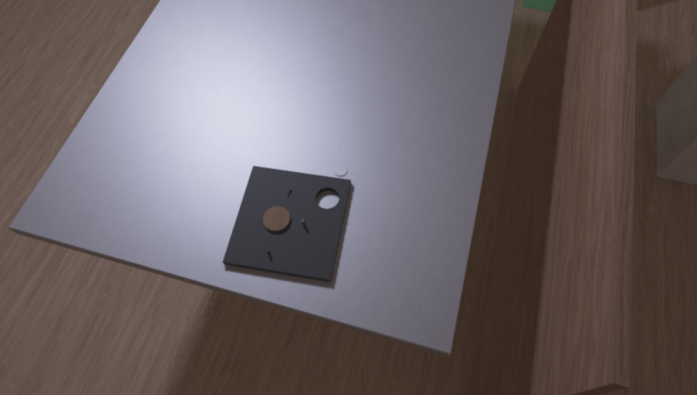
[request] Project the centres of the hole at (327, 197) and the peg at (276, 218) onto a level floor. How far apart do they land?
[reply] 10.1 cm
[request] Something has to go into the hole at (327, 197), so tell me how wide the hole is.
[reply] 4.4 cm
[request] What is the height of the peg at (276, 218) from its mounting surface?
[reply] 0.6 cm
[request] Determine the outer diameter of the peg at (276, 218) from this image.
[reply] 4.9 cm
